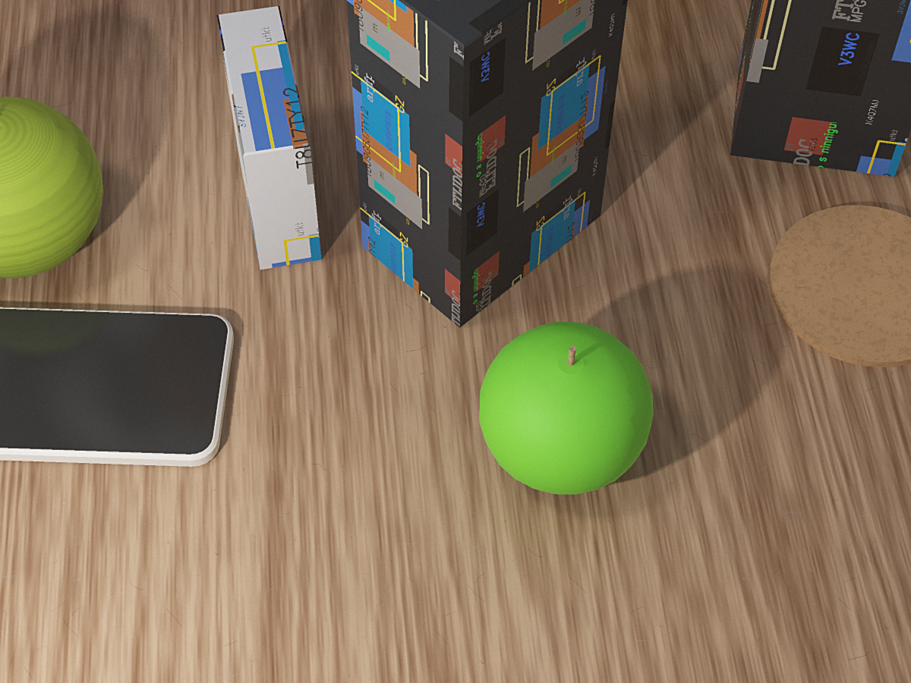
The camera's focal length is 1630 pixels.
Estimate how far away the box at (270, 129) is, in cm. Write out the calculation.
True span ≈ 11.5 cm
Opposite edges: (249, 10), (295, 263)
Apparent span = √((295 − 249)² + (263 − 10)²) = 257 px
Distance = focal length × true span / apparent span = 1630 × 11.5 / 257 = 72.9 cm
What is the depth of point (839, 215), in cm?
76.0
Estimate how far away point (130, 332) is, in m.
0.714
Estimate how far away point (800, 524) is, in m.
0.672
